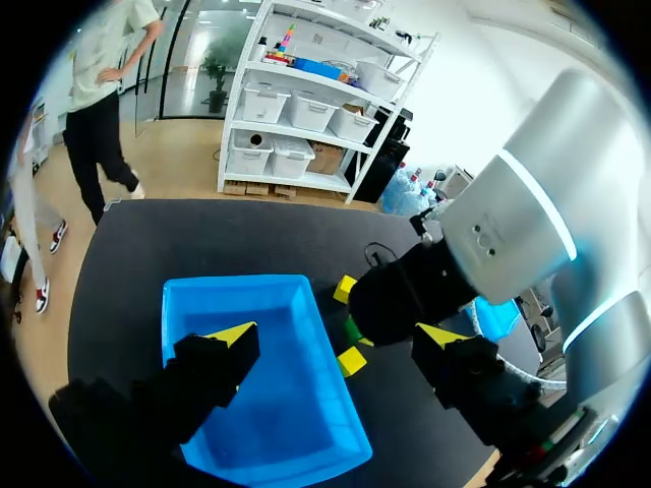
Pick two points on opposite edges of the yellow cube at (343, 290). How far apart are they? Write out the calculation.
Actual size ≈ 4.3 cm
Edge pixels: (339, 301), (350, 276)
Apparent size = √((350 − 339)² + (301 − 276)²) = 27 px
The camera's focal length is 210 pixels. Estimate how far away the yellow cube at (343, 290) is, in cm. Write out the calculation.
Distance from the camera = focal length × actual size ÷ apparent size = 210 × 4.3 ÷ 27 = 33.4 cm
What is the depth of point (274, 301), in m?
0.267
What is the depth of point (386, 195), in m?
2.017
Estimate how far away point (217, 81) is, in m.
1.753
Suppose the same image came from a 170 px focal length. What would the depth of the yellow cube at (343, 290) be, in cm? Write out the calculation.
Distance from the camera = focal length × actual size ÷ apparent size = 170 × 4.3 ÷ 27 = 27.1 cm
